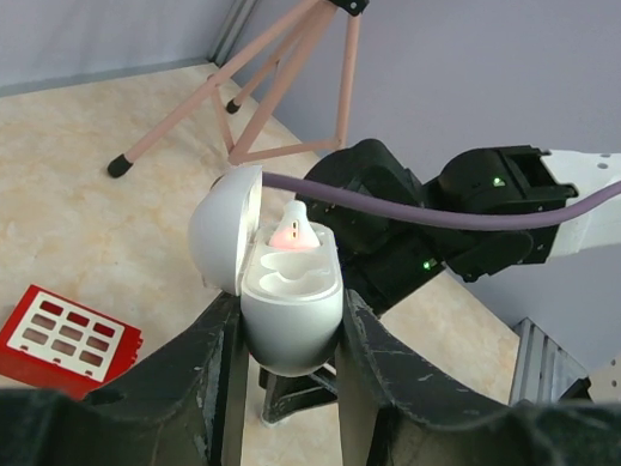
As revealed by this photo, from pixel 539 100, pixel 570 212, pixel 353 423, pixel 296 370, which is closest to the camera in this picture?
pixel 353 423

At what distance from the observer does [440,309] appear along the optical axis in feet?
2.560

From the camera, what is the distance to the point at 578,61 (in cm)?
74.0

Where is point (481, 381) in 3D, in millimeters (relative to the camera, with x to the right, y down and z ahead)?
(233, 203, 713)

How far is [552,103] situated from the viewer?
0.773m

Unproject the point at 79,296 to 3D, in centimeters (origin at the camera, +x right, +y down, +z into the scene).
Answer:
(-20.9, 5.7, 45.7)

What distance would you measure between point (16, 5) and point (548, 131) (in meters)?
0.727

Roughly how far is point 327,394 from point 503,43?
1.961ft

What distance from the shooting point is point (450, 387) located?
85mm

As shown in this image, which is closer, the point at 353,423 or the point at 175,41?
the point at 353,423

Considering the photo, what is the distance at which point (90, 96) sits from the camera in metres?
0.660

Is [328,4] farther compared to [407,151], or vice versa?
[407,151]

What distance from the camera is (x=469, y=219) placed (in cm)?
31.7

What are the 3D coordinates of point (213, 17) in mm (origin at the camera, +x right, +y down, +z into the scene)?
(-168, -371, 883)

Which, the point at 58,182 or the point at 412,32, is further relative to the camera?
the point at 412,32

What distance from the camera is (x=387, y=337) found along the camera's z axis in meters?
0.111

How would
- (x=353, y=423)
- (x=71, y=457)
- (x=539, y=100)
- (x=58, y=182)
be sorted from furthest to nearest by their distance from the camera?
(x=539, y=100), (x=58, y=182), (x=353, y=423), (x=71, y=457)

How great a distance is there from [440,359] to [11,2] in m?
0.668

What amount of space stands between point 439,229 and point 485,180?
0.146 feet

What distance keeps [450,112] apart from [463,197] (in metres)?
0.523

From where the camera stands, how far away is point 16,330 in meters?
0.371

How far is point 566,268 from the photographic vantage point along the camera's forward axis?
0.858 meters

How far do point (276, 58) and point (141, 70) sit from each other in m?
0.248
